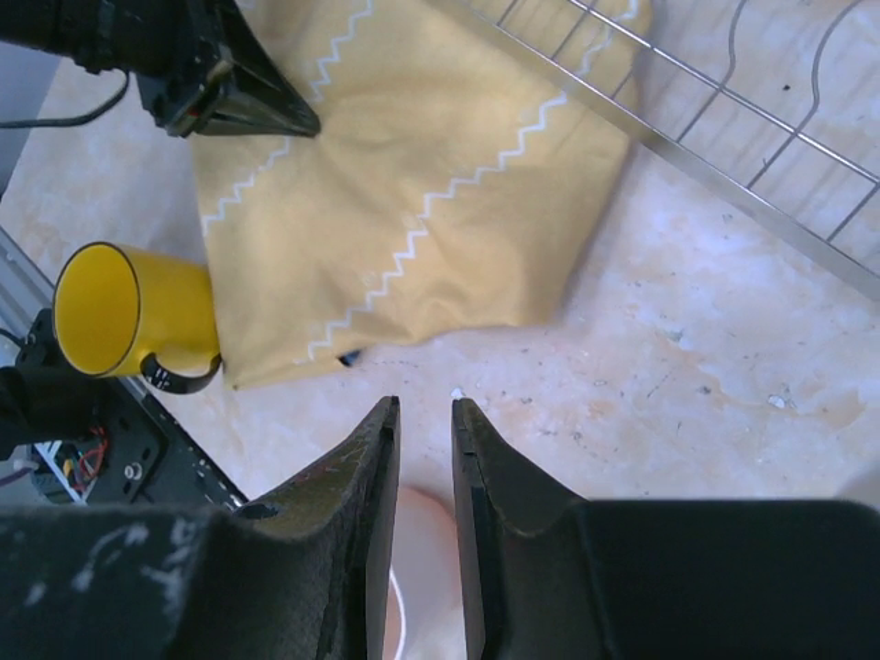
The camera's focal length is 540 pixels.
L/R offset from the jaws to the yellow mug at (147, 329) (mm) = left: 177
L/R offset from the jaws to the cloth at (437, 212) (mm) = right: 3
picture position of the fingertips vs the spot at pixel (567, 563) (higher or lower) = higher
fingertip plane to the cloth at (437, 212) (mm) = 179
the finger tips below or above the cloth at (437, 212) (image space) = below
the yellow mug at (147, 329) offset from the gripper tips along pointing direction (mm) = 136
